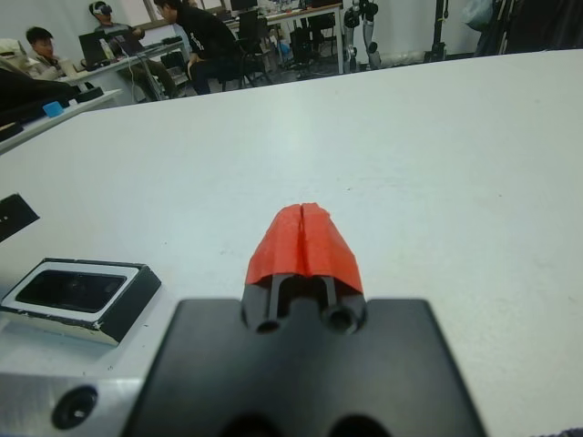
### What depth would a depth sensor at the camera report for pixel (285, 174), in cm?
30.2 centimeters

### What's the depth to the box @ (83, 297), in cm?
17.6 centimeters

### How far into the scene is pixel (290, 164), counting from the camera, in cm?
32.0 centimeters

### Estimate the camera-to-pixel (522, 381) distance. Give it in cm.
11.4 centimeters

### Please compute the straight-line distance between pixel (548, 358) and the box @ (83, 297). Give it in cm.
25.9 centimeters

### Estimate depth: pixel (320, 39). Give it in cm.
289.6 centimeters

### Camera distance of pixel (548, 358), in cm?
11.9 centimeters

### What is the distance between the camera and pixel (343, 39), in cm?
237.9 centimeters

